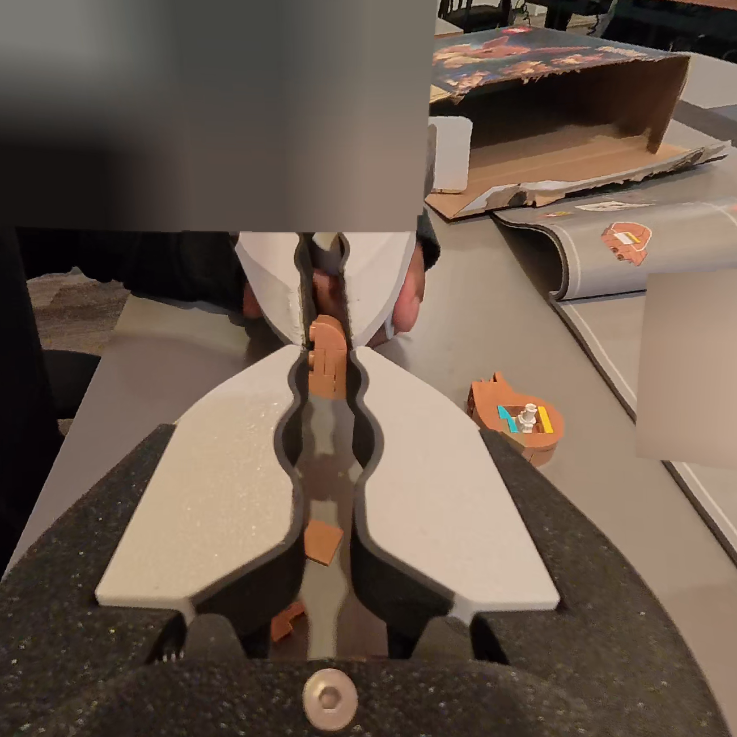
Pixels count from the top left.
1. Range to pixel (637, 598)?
Close to 67 mm.
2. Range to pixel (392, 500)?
Close to 79 mm.
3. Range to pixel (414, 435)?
Close to 94 mm.
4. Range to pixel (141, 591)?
Close to 60 mm.
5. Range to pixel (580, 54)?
Close to 483 mm.
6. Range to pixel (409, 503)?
Close to 78 mm.
